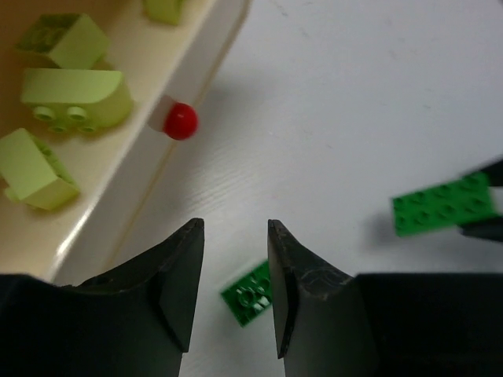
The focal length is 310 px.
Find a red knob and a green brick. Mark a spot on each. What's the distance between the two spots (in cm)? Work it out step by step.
Red knob: at (181, 123), depth ≈ 15.5 cm
Green brick: at (248, 298), depth ≈ 24.1 cm
Difference in the image plane ≈ 12.3 cm
Depth difference = 24.1 − 15.5 = 8.6 cm
Total distance = √(difference in the image plane² + depth difference²) = √(12.3² + 8.6²) = 15.0 cm
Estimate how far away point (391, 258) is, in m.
0.29
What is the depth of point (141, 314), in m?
0.07
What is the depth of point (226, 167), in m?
0.28
